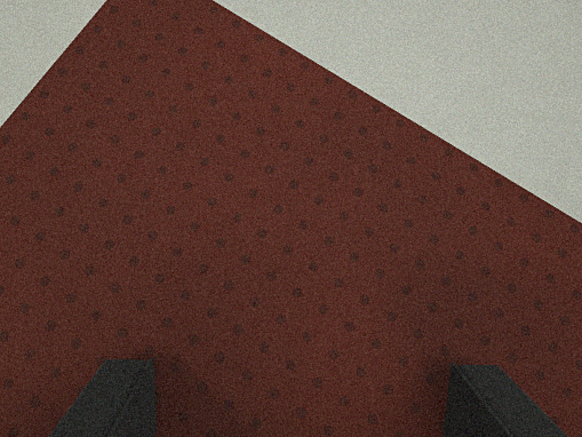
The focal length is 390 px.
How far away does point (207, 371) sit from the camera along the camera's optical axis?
0.12 metres

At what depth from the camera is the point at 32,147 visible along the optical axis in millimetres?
125

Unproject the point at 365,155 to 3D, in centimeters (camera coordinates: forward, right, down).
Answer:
(13.5, 2.5, -2.2)

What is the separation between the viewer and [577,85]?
0.15m

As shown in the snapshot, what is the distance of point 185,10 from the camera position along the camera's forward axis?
137 millimetres

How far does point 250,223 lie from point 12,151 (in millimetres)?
83

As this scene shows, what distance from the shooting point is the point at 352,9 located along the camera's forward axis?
0.472 feet

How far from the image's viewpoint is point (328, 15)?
143mm

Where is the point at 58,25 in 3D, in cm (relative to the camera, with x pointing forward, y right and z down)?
(13.2, -8.3, -6.8)

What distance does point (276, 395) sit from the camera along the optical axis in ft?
0.39

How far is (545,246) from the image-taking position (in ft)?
0.45

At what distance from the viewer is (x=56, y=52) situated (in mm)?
131

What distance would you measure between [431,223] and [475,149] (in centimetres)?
3.2

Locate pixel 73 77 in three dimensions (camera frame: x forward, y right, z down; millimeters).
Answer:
(130, -75, -49)

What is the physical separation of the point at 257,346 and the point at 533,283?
0.09 meters
